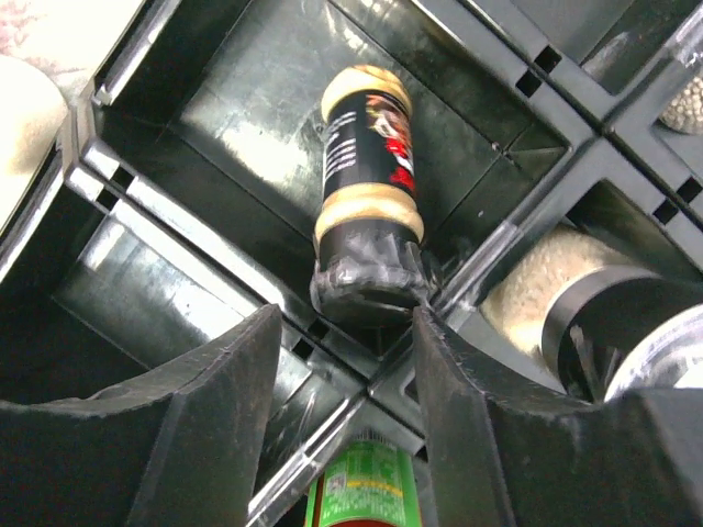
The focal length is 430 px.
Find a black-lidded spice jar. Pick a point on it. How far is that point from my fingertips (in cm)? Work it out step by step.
Where the fingertips would meet: at (344, 315), depth ≈ 14.9 cm
Black-lidded spice jar: at (369, 282), depth ≈ 13.6 cm
Ahead = object depth − fingertip depth = 13.6 − 14.9 = -1.3 cm
Right of the fingertips ≈ 0.8 cm
Down from the fingertips ≈ -1.2 cm
Distance = √(ahead² + right² + down²) = √((-1.3)² + 0.8² + (-1.2)²) = 1.9 cm
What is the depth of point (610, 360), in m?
0.104
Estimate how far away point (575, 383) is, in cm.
12.3
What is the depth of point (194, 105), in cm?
22.0
